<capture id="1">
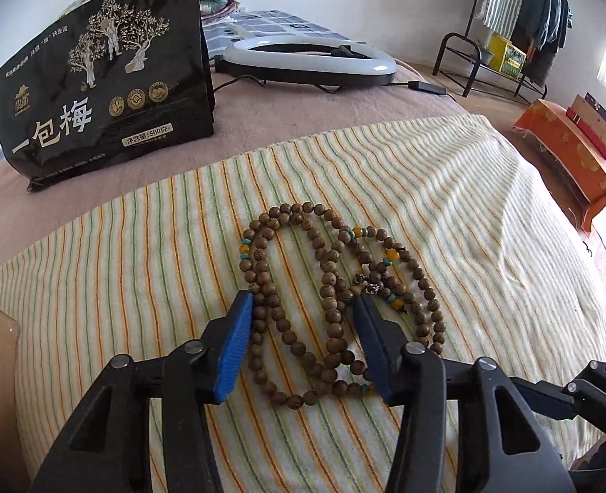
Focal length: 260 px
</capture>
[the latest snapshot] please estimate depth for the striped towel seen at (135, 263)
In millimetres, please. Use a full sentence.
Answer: The striped towel seen at (135, 263) sits 124 mm from the camera.
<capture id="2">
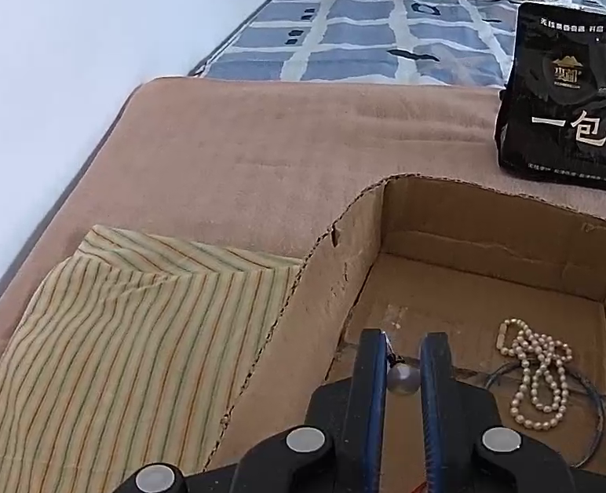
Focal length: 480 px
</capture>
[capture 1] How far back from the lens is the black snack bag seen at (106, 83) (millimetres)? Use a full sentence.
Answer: The black snack bag seen at (106, 83) appears at a camera distance of 125 mm.
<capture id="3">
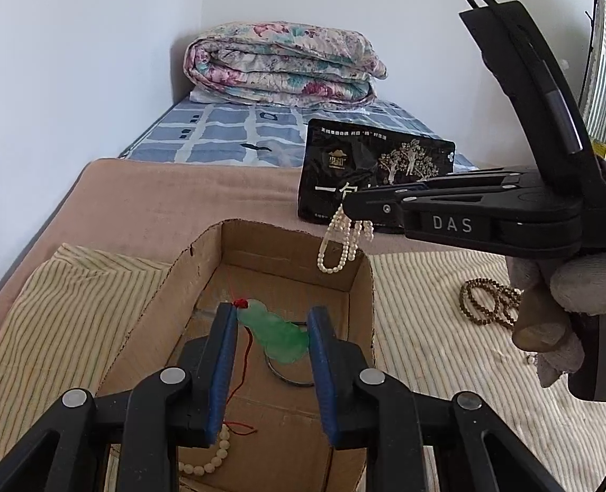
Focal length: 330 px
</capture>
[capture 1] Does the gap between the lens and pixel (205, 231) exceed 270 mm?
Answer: no
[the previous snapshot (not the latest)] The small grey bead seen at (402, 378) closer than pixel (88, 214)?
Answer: yes
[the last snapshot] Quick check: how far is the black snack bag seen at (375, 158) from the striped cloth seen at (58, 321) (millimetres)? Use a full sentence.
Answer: The segment joining the black snack bag seen at (375, 158) and the striped cloth seen at (58, 321) has a length of 456 mm.
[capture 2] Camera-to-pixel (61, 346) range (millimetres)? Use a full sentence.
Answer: The z-distance from the camera to pixel (61, 346) is 271 mm.
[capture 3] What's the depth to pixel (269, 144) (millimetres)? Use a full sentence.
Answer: Relative to the camera, pixel (269, 144) sits at a depth of 744 mm.
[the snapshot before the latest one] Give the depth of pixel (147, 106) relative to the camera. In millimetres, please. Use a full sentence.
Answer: From where the picture was taken, pixel (147, 106) is about 494 mm away.
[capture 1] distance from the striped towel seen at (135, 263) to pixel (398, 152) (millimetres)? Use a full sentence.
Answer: The striped towel seen at (135, 263) and pixel (398, 152) are 204 mm apart.
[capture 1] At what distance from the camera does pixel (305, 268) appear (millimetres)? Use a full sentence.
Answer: The distance from the camera to pixel (305, 268) is 130 mm.
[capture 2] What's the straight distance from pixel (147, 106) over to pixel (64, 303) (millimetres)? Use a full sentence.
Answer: A string stretched from pixel (147, 106) to pixel (64, 303) would measure 270 mm.
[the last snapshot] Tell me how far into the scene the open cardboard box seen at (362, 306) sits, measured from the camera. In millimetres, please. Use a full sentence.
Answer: In camera coordinates, the open cardboard box seen at (362, 306) has a depth of 302 mm.
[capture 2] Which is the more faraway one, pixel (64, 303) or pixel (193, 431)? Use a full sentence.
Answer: Of pixel (64, 303) and pixel (193, 431), the one with the larger depth is pixel (64, 303).
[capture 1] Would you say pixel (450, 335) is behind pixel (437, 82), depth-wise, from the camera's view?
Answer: no
